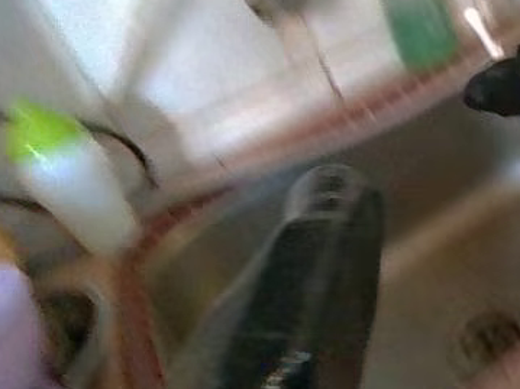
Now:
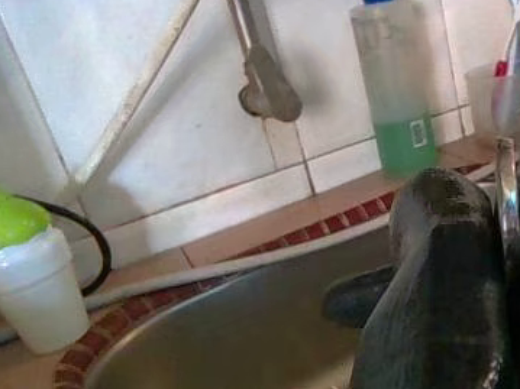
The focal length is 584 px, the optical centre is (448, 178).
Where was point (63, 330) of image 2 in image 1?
[114, 232]
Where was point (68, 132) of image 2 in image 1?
[90, 51]
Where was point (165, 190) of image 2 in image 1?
[191, 98]
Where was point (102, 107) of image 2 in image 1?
[116, 23]
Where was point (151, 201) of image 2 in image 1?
[179, 111]
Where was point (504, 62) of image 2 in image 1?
out of view
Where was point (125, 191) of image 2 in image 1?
[153, 103]
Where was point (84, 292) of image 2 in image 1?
[129, 199]
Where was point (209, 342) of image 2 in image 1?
[252, 235]
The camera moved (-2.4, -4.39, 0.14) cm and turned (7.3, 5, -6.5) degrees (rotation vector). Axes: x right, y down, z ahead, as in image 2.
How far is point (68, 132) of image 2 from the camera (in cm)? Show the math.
Match in image 1: (90, 51)
Lens distortion: small
Without the rotation = (90, 51) rotated by (-7.3, -5, 6.5) degrees = (39, 78)
Parallax in y = 78 − 132 = -54 px
Pixels from centre = 78 − 178 = -100 px
Depth = (focal length × move down − pixels from centre × move ahead) ÷ parallax = (584 × (-4.39) − (-100) × 0.14) ÷ (-54) = (-2563.76 − (-14)) ÷ (-54) = -2549.76 ÷ (-54) = 47.2 cm
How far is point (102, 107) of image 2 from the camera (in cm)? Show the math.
Match in image 1: (116, 23)
Lens distortion: small
Without the rotation = (116, 23) rotated by (-7.3, -5, 6.5) degrees = (73, 54)
Parallax in y = 54 − 107 = -53 px
Pixels from centre = 54 − 178 = -124 px
Depth = (focal length × move down − pixels from centre × move ahead) ÷ parallax = (584 × (-4.39) − (-124) × 0.14) ÷ (-53) = (-2563.76 − (-17.36)) ÷ (-53) = -2546.4 ÷ (-53) = 48.0 cm
